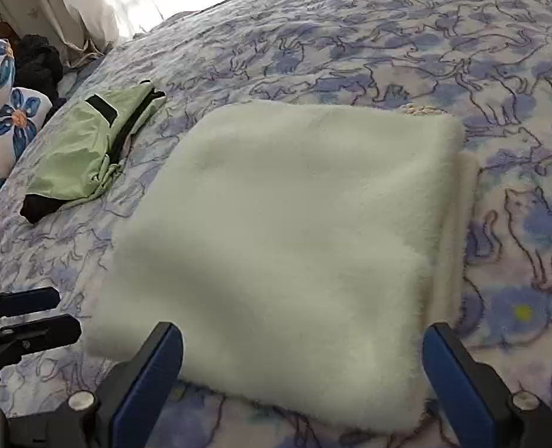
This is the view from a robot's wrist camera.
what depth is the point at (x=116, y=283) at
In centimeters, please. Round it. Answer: 27 cm
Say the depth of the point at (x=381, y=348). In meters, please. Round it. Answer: 0.18 m
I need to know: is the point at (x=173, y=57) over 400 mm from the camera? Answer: yes
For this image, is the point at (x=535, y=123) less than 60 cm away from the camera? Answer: yes
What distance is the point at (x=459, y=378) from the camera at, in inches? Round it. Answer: 3 in
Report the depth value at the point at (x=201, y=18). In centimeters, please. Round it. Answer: 109 cm
